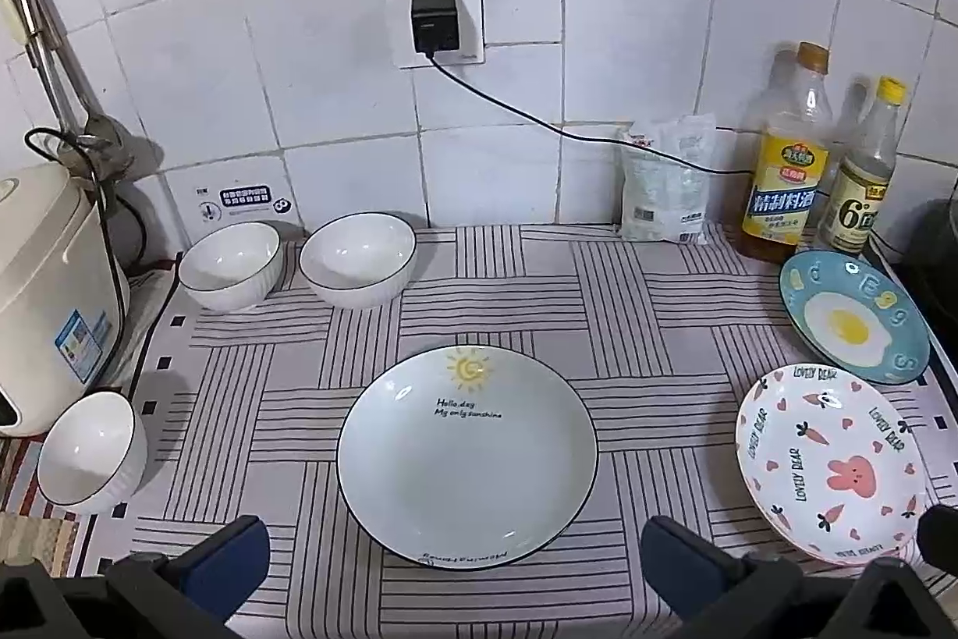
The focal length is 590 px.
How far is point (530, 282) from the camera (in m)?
0.532
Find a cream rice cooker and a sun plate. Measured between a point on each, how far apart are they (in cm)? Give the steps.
Cream rice cooker: at (1, 294), depth ≈ 34.5 cm
Sun plate: at (466, 456), depth ≈ 43.2 cm
Offset in the image plane ≈ 37.2 cm
Depth offset = 43.2 − 34.5 = 8.7 cm
Total distance = √(offset in the image plane² + depth offset²) = √(37.2² + 8.7²) = 38.2 cm
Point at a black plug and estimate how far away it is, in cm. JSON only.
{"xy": [435, 19], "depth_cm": 39.3}
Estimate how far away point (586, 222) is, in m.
0.587
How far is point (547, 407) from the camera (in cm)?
44.7
